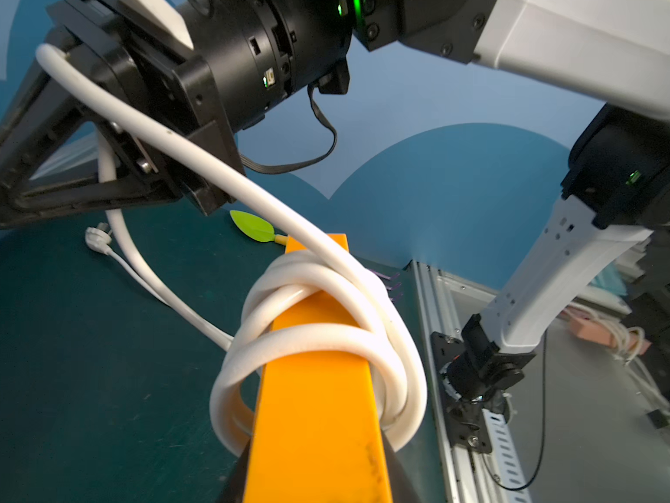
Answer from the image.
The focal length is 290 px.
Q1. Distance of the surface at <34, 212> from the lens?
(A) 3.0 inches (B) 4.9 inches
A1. B

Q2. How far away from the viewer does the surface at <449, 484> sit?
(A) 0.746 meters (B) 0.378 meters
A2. B

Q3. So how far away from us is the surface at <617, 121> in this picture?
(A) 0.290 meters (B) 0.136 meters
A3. A

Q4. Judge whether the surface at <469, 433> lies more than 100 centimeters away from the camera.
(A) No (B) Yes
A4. A

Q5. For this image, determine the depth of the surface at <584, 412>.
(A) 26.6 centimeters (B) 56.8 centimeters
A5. B

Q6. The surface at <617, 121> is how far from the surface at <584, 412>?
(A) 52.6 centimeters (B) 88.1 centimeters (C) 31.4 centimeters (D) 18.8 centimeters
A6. A

